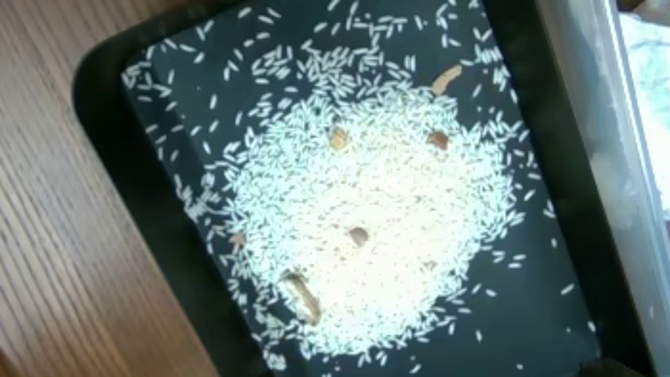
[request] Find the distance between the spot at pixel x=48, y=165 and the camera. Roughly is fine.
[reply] Approximately 30 centimeters
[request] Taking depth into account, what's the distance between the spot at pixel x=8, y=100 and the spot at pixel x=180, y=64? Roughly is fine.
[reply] Approximately 9 centimeters
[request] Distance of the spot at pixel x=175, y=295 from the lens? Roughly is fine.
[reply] Approximately 31 centimeters
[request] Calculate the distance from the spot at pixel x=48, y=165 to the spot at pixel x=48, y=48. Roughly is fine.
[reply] Approximately 6 centimeters
